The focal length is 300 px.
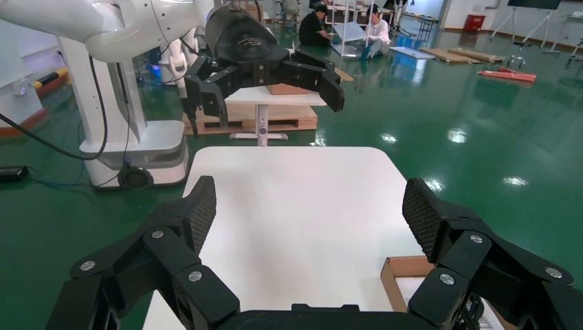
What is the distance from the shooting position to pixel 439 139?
257.8 centimetres

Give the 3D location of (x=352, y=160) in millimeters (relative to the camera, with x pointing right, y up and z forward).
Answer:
(165, 22, 840)

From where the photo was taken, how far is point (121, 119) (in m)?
1.551

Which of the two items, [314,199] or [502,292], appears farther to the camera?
[314,199]

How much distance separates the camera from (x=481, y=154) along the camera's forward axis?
7.823ft

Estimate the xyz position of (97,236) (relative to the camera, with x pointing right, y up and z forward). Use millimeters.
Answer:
(-1036, -359, 1571)

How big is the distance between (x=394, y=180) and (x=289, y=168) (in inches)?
10.78

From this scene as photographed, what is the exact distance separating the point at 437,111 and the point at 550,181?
1.209 meters

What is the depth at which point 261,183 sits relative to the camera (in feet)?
2.478

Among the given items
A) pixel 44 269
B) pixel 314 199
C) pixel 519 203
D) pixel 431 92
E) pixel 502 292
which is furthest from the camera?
pixel 431 92

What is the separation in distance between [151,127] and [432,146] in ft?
7.050

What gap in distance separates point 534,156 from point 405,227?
2426 mm

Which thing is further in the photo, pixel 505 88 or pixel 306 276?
pixel 505 88

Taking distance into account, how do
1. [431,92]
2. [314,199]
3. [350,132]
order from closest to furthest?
[314,199], [350,132], [431,92]

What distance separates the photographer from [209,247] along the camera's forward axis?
58.7cm

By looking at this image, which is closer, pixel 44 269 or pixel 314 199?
pixel 314 199

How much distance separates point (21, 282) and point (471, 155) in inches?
114.25

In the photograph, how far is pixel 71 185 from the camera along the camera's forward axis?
191.7 centimetres

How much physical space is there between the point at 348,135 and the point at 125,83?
1751 millimetres

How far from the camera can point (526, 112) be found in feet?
9.982

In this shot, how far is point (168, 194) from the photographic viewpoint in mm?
1859

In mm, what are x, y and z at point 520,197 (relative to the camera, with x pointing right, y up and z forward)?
(1490, -193, 1946)

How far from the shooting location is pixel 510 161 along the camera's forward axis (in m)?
2.299
